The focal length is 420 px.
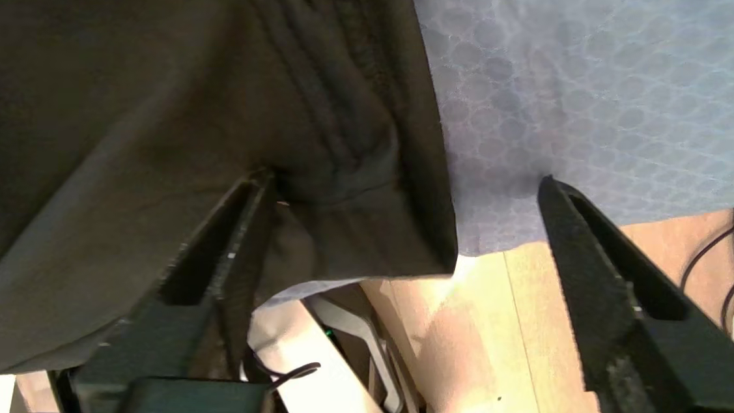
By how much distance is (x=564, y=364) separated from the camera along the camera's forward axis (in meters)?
0.746

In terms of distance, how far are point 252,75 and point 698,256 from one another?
0.792 m

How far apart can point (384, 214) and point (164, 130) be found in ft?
0.194

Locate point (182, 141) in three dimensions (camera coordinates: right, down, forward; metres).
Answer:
(-0.045, -0.016, 0.103)

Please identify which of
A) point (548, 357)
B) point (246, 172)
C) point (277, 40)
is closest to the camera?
point (277, 40)

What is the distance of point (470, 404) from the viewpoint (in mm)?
792

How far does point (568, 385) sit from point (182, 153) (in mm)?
843

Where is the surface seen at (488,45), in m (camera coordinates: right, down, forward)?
(0.029, -0.039, 0.100)

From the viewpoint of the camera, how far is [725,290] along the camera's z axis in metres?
0.667

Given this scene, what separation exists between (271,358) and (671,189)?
47.8 cm

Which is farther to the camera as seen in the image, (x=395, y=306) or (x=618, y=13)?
(x=395, y=306)

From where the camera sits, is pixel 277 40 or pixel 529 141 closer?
pixel 277 40

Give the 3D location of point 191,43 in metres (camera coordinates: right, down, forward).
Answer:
(-0.037, -0.034, 0.087)

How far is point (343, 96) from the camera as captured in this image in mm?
99

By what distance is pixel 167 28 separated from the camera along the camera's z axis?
86mm

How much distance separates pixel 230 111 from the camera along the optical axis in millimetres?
101

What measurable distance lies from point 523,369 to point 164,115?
80.2cm

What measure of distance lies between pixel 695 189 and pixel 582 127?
0.173 feet

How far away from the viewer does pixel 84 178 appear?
0.340ft

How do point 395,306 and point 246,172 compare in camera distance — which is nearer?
point 246,172

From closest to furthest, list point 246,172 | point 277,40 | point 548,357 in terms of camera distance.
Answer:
point 277,40 → point 246,172 → point 548,357

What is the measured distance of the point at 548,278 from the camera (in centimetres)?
69.9

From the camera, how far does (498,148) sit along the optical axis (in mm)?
115
